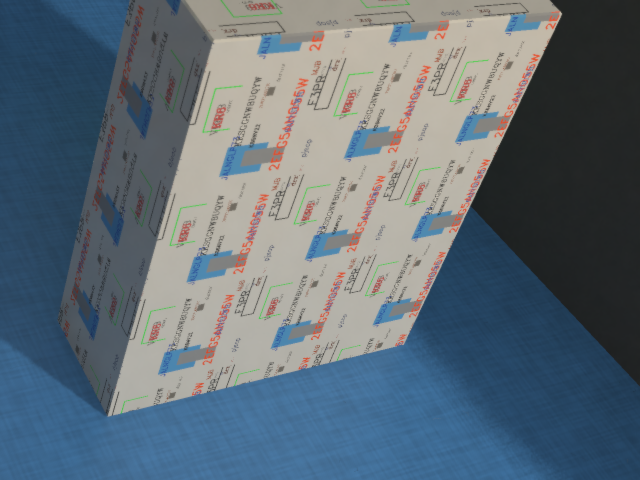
Quick one: depth of the box seen at <282, 182>? (in millimetres) No need to be exact. Digits only.
530

Which is more close to camera, the spot at pixel <566, 221> or the spot at pixel <243, 234>?
spot at pixel <243, 234>

what is distance of the spot at pixel <572, 53> to the camera
(in millimetres) No need to be exact. Digits only.
689

Is the spot at pixel <405, 203> less than 1000 millimetres away from where the picture was taken?
yes

Report the depth value at the spot at pixel <191, 63>. (in millimetres) No need to be exact. Digits only.
471

How far away from the viewer does the spot at pixel <483, 23> sit? (in millimetres) No need to be exact. Digits only.
522

